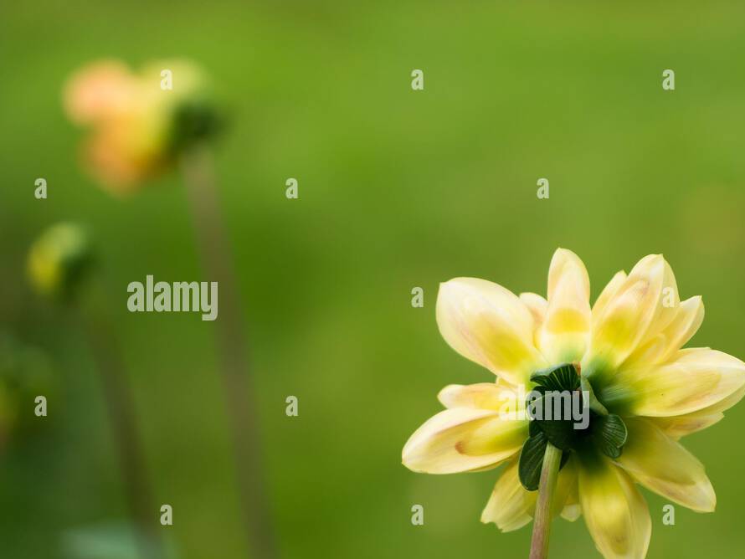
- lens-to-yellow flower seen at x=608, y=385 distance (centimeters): 47
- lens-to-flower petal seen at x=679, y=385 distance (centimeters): 47
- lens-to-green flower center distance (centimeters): 47
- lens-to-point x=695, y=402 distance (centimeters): 46
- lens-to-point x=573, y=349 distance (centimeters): 48
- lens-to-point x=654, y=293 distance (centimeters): 46
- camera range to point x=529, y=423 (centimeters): 47
